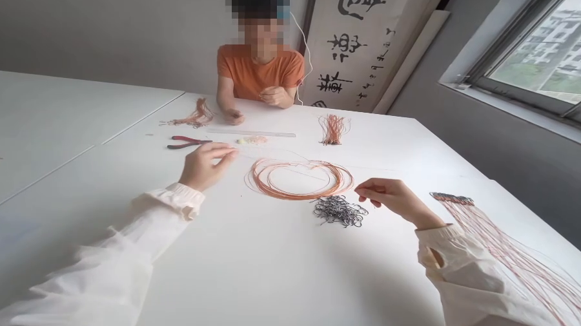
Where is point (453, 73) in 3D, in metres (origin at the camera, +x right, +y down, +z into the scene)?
(0.951, -0.691, 1.194)

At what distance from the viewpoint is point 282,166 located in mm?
578

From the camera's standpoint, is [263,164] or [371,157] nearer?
[263,164]

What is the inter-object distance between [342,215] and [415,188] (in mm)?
306

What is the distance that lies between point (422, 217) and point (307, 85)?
173.3cm

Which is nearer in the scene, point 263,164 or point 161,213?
point 161,213

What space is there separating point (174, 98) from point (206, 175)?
77.6 centimetres

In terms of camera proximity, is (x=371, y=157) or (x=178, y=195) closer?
(x=178, y=195)

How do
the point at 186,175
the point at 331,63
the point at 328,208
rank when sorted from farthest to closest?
the point at 331,63 → the point at 328,208 → the point at 186,175

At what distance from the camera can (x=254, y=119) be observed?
2.723 ft

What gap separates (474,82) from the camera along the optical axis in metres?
1.243

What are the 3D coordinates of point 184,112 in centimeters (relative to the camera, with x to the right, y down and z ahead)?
(-41.9, -26.7, 81.5)

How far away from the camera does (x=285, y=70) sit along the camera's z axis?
2.822 feet

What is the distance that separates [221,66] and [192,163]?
30.39 inches

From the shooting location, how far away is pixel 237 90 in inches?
38.08

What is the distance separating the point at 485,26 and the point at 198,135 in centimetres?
150.7

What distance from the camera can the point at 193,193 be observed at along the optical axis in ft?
1.068

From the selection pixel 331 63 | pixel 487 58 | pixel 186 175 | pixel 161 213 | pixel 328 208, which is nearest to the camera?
pixel 161 213

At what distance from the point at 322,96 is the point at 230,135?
55.92 inches

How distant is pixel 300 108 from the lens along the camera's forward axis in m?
1.011

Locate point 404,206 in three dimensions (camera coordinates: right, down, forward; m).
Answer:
(0.189, 0.096, 0.335)

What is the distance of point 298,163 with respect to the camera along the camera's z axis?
1.974 feet

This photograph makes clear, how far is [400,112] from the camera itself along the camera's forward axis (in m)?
1.707
